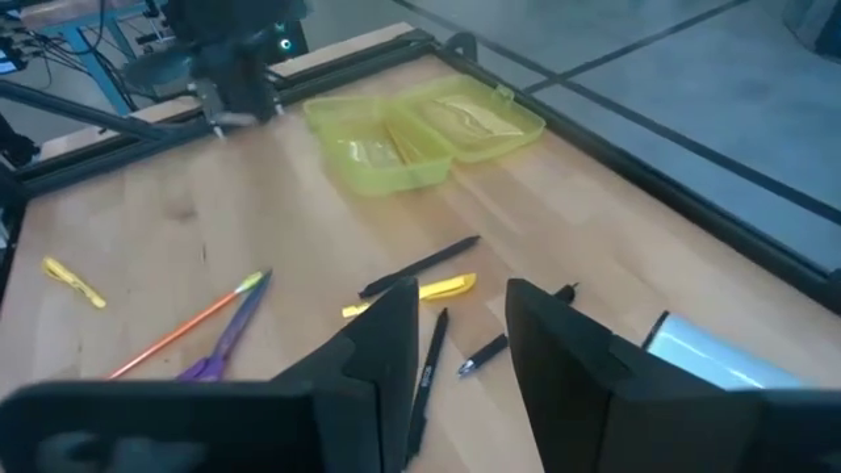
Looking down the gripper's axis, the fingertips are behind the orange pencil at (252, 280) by 0.33m.
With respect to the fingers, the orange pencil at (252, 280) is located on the left.
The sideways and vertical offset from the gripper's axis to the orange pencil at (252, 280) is 0.19m to the left and 0.16m down.
